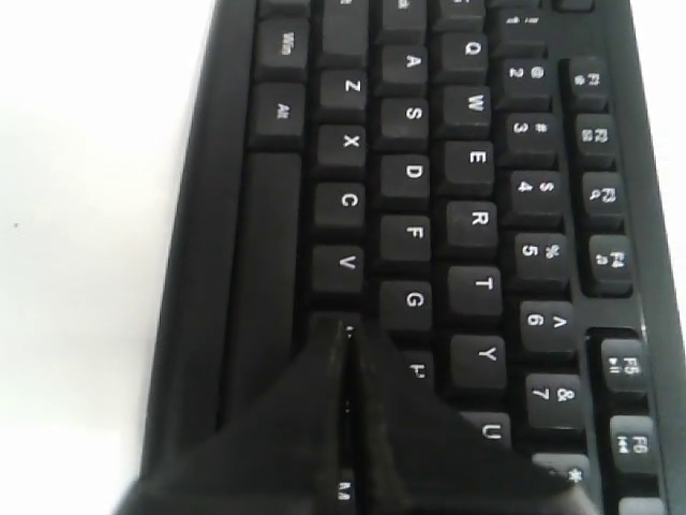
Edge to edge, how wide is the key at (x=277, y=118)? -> Around 16 millimetres across.
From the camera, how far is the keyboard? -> Depth: 156 millimetres.
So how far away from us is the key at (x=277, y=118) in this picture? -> Somewhere near 161 millimetres.
